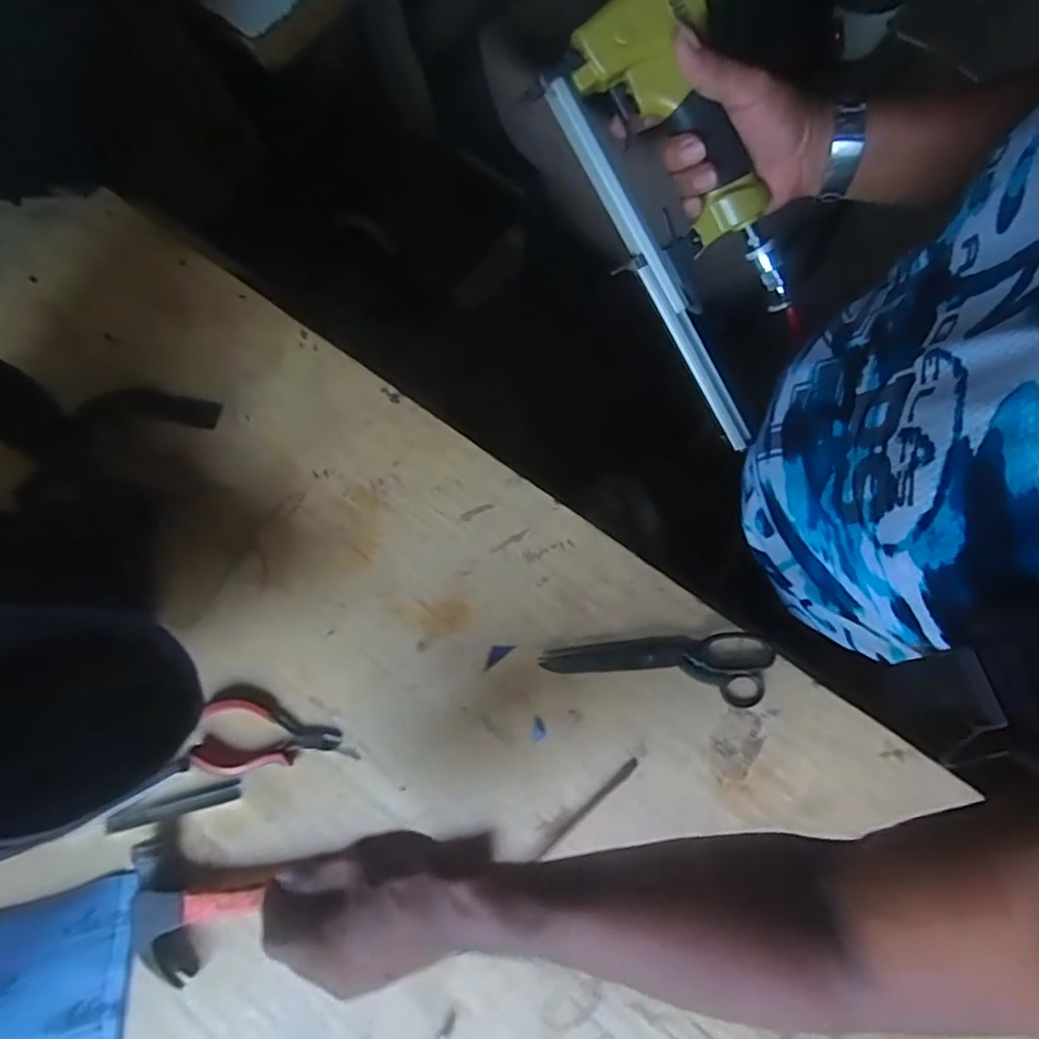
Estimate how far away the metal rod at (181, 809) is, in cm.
50.4
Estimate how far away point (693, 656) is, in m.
0.521
